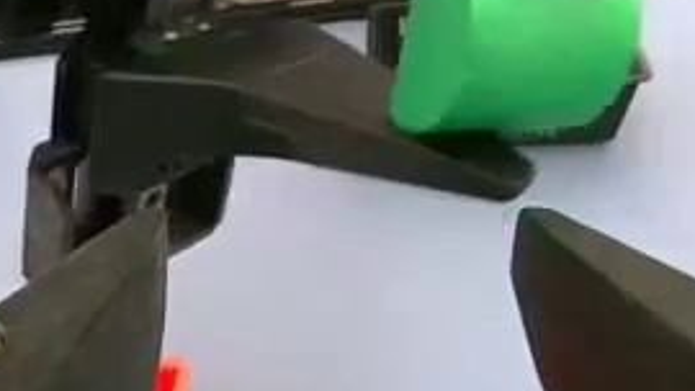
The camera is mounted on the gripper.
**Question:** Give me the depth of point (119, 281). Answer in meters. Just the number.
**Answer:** 0.081

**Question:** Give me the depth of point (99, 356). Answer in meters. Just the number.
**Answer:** 0.075

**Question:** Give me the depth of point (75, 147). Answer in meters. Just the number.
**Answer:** 0.159

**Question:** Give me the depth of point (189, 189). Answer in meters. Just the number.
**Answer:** 0.178

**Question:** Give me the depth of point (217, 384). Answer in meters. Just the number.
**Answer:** 0.382

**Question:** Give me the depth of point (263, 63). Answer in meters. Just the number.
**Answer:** 0.150

